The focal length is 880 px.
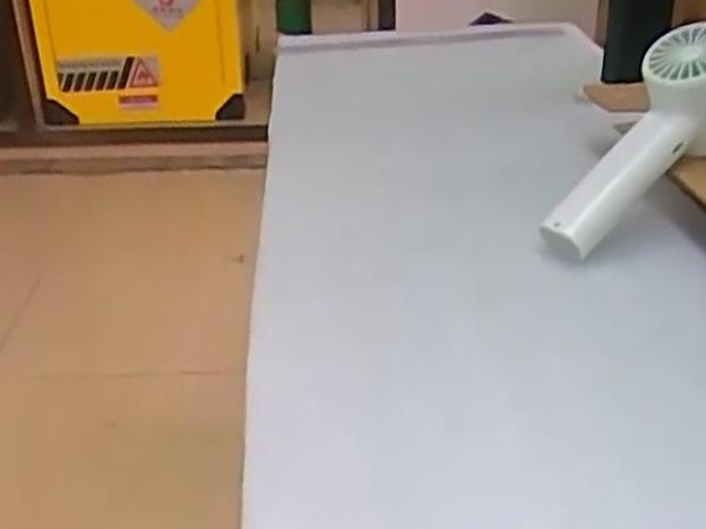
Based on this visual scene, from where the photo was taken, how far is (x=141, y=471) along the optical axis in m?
1.62

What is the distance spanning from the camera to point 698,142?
0.53 m

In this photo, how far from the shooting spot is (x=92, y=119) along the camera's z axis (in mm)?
2060

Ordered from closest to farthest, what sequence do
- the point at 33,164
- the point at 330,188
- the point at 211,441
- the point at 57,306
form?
1. the point at 330,188
2. the point at 211,441
3. the point at 57,306
4. the point at 33,164

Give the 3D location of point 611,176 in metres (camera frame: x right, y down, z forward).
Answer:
(0.153, -0.052, 0.517)

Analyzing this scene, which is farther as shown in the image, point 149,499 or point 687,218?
point 149,499

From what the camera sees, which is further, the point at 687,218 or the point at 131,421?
the point at 131,421

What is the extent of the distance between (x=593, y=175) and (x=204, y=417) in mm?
1165

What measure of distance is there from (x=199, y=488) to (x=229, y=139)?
981 millimetres

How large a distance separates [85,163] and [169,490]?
0.88m

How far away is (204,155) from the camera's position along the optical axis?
222.5 centimetres

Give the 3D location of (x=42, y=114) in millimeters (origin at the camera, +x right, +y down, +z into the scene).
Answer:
(-715, -345, 2038)

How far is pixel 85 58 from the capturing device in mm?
1967

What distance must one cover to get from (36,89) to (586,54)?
1432mm

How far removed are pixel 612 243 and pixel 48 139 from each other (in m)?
1.79

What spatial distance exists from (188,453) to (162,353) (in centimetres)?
18.8

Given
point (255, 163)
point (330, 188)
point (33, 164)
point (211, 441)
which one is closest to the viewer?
point (330, 188)

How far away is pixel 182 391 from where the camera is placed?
5.147 feet

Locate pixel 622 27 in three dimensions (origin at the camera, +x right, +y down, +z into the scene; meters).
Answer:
(0.264, -0.232, 0.851)

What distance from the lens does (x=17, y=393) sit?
166.6cm

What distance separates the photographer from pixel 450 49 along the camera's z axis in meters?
1.00

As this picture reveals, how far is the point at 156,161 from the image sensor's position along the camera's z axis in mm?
2225

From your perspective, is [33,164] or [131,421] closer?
[131,421]
